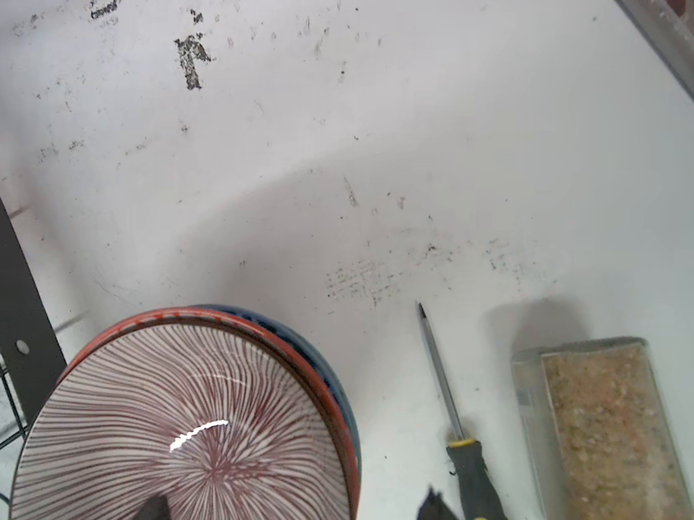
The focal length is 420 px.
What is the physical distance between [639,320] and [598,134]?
112 millimetres

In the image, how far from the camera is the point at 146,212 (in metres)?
0.278

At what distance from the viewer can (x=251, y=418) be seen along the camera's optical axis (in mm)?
137

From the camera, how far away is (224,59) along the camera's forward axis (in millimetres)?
311

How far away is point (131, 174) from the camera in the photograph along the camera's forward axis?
28.6cm

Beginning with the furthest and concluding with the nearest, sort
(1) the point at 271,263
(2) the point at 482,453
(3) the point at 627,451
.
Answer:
(1) the point at 271,263 > (2) the point at 482,453 > (3) the point at 627,451

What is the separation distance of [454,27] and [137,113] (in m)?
0.238

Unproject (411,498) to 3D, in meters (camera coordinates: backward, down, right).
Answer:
(-0.232, 0.124, 0.034)

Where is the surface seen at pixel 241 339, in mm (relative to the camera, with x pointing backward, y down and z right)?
(-130, 24, -34)

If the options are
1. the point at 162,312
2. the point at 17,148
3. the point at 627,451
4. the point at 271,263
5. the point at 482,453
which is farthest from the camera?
the point at 17,148

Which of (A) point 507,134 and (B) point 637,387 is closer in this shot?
(B) point 637,387

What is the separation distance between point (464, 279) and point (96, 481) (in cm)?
21.5

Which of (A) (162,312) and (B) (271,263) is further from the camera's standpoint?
(B) (271,263)

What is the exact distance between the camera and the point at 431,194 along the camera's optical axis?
28.2cm

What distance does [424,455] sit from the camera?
9.39 inches

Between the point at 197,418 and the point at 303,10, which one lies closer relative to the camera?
the point at 197,418

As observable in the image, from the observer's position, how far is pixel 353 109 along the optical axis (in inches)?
11.79

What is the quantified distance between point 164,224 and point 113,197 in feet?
0.147

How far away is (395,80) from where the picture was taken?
305mm

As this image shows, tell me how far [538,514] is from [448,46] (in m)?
0.281

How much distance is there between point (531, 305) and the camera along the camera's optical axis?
0.861ft

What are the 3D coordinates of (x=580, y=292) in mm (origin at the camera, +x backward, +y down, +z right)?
(-265, 19, 134)

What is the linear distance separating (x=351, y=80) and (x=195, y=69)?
0.387 ft
